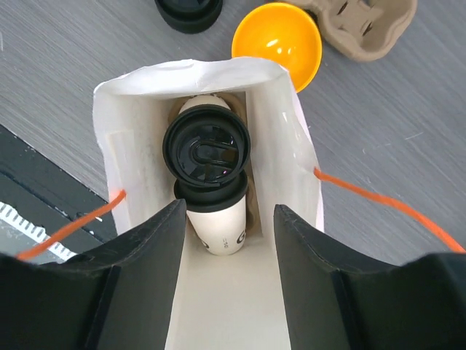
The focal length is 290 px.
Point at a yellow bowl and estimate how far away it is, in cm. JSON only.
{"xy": [277, 32], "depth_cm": 36.7}
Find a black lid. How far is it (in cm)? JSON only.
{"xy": [188, 16], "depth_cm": 35.4}
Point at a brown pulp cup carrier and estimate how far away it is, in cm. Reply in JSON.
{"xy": [362, 28], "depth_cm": 38.5}
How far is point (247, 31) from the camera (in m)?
0.356
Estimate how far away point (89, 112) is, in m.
0.415
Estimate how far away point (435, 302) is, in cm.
3.6
